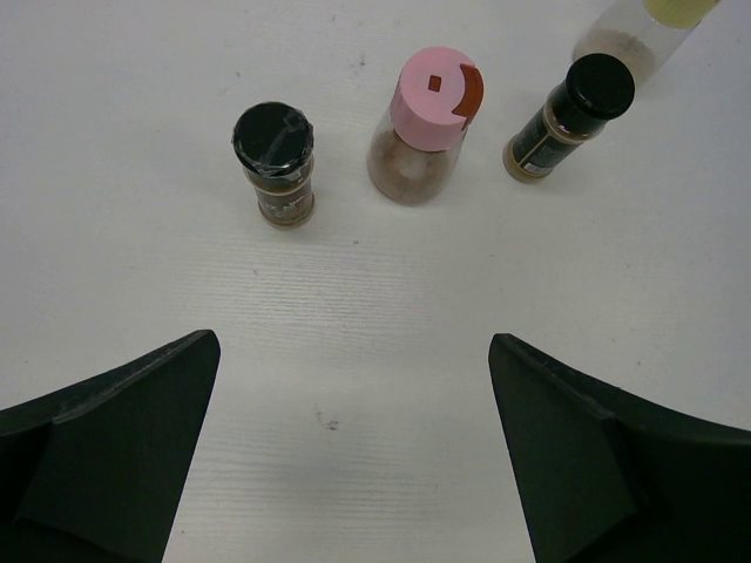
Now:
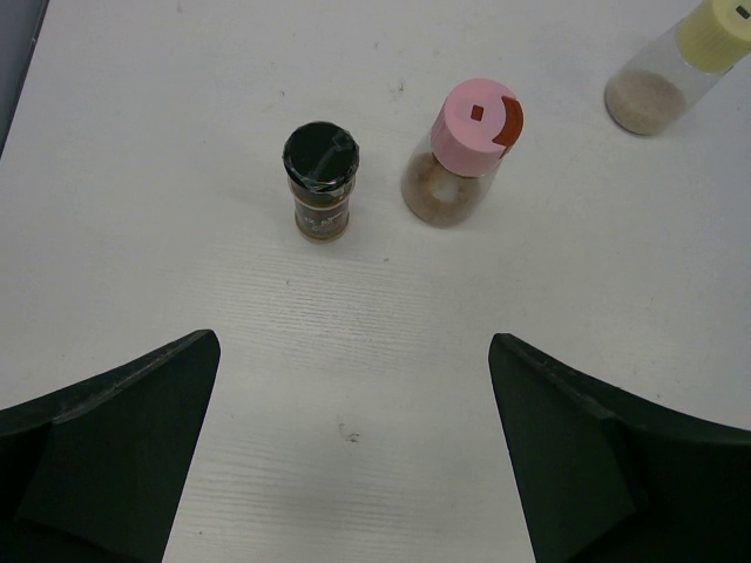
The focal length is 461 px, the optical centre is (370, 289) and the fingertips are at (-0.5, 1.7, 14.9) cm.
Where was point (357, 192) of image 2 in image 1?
[320, 174]
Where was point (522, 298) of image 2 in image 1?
[497, 273]
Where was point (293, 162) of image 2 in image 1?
[244, 146]
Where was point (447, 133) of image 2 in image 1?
[405, 106]
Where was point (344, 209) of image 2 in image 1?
[306, 192]
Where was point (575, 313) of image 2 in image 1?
[552, 285]
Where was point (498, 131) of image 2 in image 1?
[457, 102]
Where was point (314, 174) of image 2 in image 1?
[266, 158]
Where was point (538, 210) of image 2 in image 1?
[509, 181]
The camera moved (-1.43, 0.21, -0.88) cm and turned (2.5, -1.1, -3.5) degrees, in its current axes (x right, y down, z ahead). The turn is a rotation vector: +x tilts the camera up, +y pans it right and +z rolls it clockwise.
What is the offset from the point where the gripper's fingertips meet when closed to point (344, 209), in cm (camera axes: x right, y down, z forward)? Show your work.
In image 1: (306, 192)
Lens distortion: small
With the camera's turn undone = (306, 192) rotated by (-2.5, 1.1, 3.5) degrees = (321, 210)
Parallax in x = 321 - 344 = -23 px
Pixels from centre = 321 - 370 = -49 px
Depth = (focal length * move right - pixels from centre * move ahead) / parallax = (461 * (-1.43) - (-49) * (-0.88)) / (-23) = (-659.23 - 43.12) / (-23) = -702.35 / (-23) = 30.5 cm
Right of the camera = (x - centre x) * depth / focal length = (344 - 370) * 30.5 / 461 = -1.7 cm
Down from the camera = (y - centre y) * depth / focal length = (209 - 289) * 30.5 / 461 = -5.3 cm
From the fingertips = (right, down, depth) - fingertips = (-1.7, -5.3, 30.5) - (-0.5, 1.7, 14.9) = (-1.2, -7.0, 15.6) cm
Would the fingertips close on that exact spot? no
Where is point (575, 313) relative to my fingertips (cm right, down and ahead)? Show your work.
In image 1: (552, 285)
Lens distortion: small, but the point shifts too little to triangulate reliably
Depth by eye ~ 34.8 cm
Right of the camera ~ 15.6 cm
Down from the camera ~ 1.9 cm
From the fingertips = (right, down, depth) - fingertips = (15.6, 1.9, 34.8) - (-0.5, 1.7, 14.9) = (16.1, 0.2, 19.9) cm
Would the fingertips close on that exact spot? no
